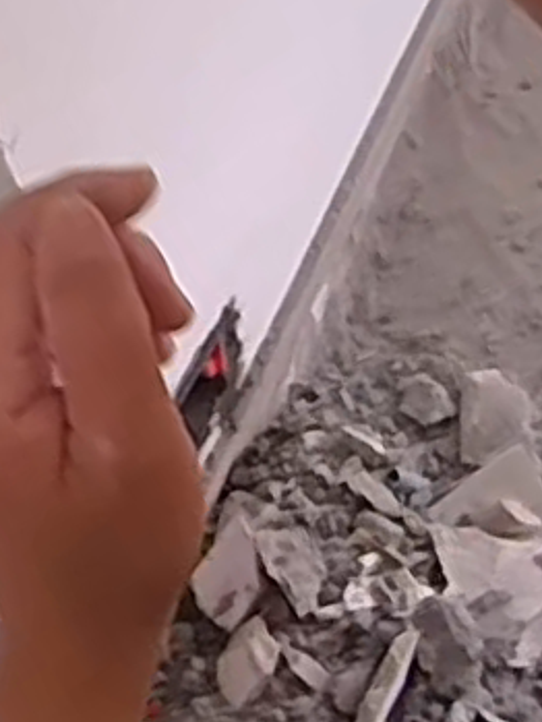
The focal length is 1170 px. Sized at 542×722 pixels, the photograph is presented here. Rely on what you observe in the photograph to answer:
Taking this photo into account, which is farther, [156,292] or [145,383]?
[156,292]

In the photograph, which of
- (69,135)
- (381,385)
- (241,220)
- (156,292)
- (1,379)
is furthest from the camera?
(381,385)

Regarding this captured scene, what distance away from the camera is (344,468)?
956 mm

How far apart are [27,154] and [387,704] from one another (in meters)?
0.46

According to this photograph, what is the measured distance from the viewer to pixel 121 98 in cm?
83.7

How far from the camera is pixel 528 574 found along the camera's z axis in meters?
0.92

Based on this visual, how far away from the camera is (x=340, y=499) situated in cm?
93.8

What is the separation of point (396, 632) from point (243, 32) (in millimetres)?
478

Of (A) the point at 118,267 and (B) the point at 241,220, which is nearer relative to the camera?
(A) the point at 118,267

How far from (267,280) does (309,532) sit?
0.21 m

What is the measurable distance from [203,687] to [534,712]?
0.833 feet

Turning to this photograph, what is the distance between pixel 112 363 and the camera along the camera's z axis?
27.7 centimetres

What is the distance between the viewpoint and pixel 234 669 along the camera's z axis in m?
0.85

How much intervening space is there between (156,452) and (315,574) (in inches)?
24.16

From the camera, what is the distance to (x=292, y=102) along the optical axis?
97.0cm

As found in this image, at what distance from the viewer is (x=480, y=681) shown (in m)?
0.88

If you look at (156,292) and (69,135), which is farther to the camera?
(69,135)

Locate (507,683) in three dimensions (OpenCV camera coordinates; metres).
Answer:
(0.181, 0.247, 0.885)

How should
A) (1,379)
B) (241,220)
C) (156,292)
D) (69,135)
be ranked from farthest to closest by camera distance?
1. (241,220)
2. (69,135)
3. (156,292)
4. (1,379)

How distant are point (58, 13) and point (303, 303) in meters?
0.34

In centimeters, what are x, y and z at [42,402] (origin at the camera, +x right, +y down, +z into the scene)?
(-5.5, 1.0, 27.9)

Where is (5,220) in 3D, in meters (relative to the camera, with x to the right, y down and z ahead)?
(-0.064, -0.034, 0.282)

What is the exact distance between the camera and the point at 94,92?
82.0cm
